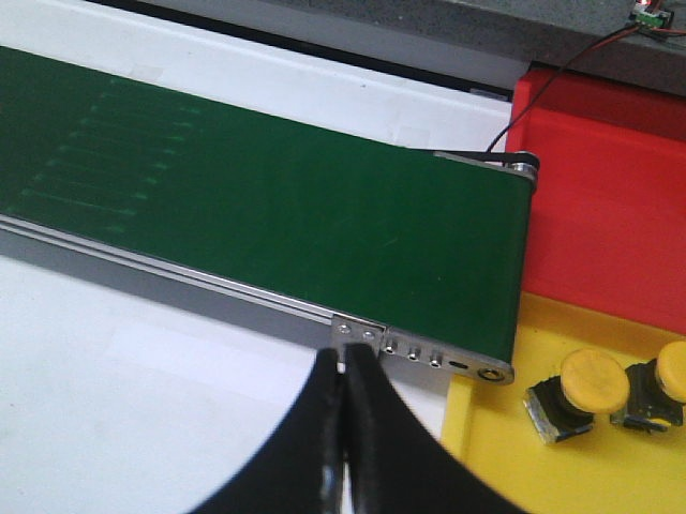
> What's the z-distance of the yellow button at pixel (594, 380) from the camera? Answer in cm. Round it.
Roughly 31 centimetres.
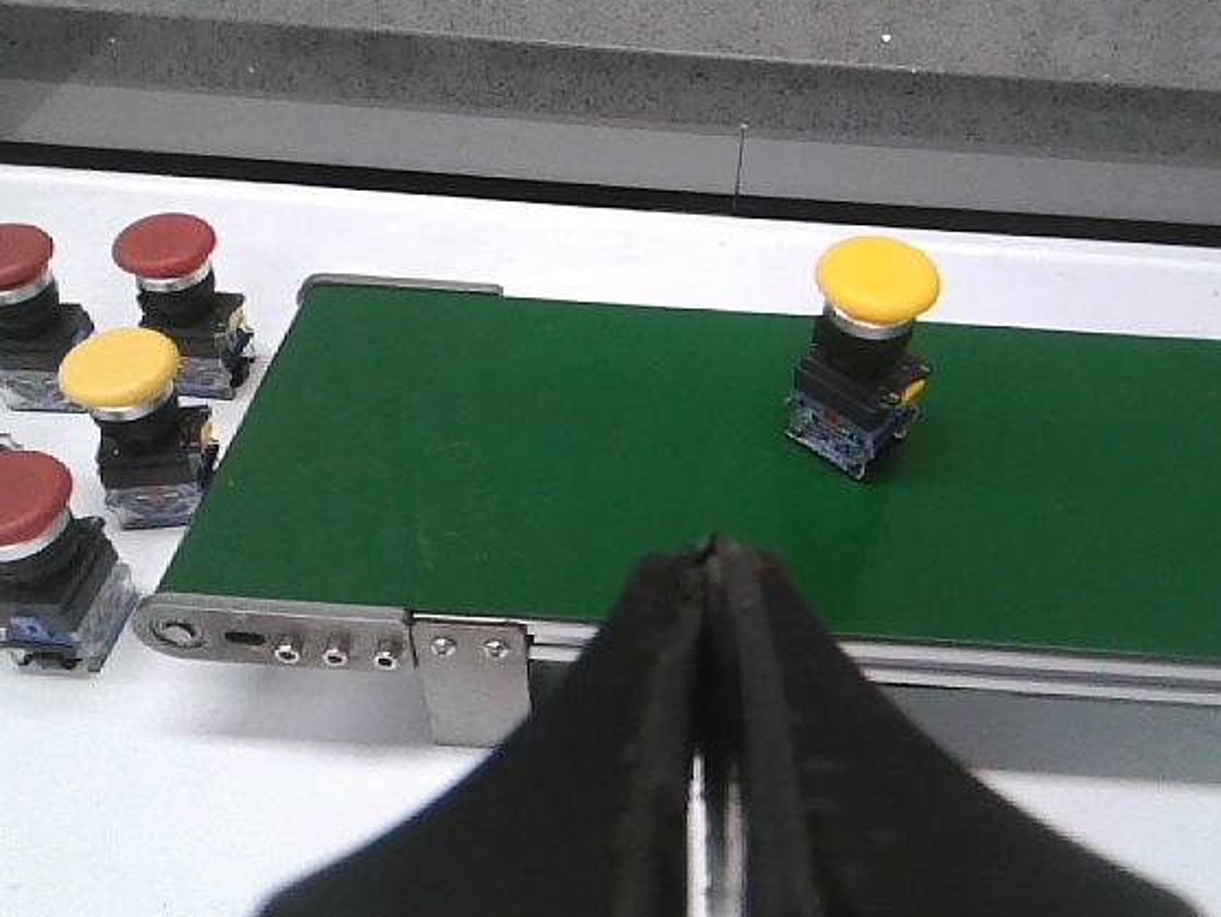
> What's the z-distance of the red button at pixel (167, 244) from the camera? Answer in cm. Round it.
Roughly 43 centimetres.
